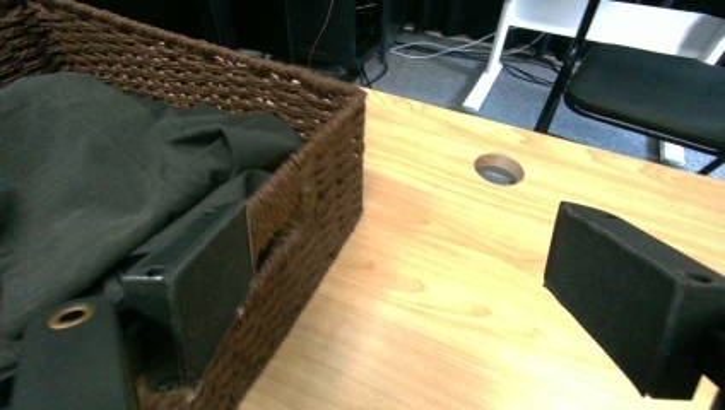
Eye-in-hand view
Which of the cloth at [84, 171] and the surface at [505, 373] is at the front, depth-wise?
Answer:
surface at [505, 373]
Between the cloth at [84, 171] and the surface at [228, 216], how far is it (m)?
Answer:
0.270
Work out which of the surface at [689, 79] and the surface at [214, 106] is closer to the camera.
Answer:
surface at [214, 106]
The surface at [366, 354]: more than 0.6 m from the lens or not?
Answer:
No.
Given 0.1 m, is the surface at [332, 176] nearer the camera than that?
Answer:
No.
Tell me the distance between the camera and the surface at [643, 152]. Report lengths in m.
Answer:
1.405
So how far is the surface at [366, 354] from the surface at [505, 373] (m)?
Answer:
0.089
